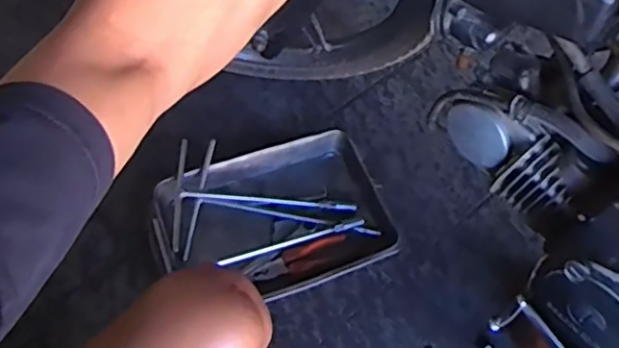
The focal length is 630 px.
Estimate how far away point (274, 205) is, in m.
0.957
